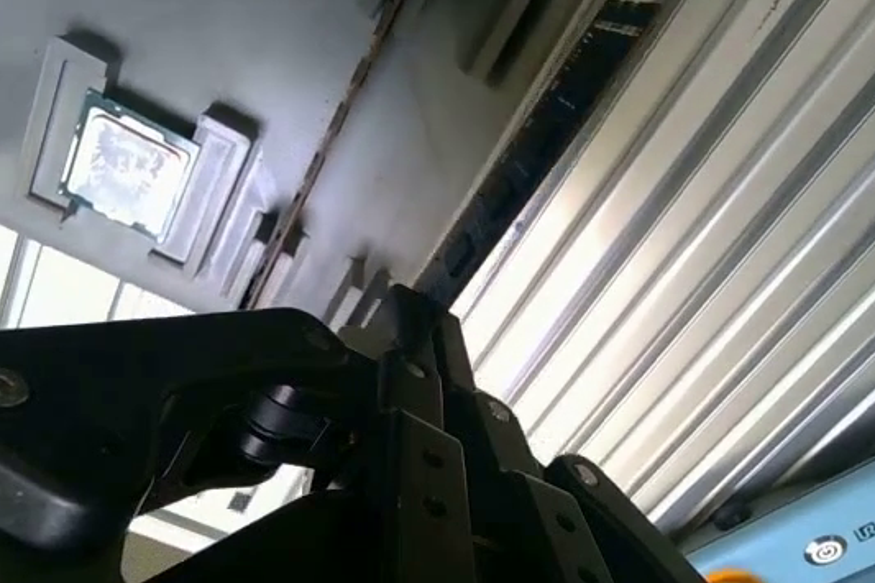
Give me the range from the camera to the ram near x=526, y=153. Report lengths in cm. 14.1 centimeters
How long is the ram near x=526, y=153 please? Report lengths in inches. 3.0 inches
